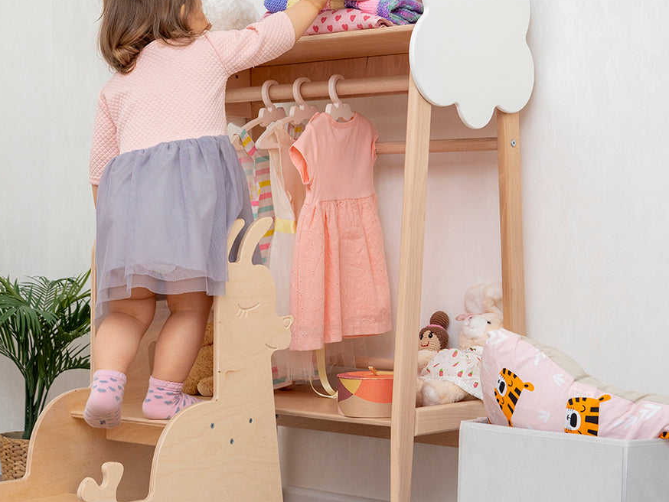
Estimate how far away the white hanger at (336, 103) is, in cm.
226.4
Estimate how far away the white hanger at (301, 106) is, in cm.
233.6
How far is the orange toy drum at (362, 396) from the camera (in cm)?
201.8
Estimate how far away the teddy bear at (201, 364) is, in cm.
225.4
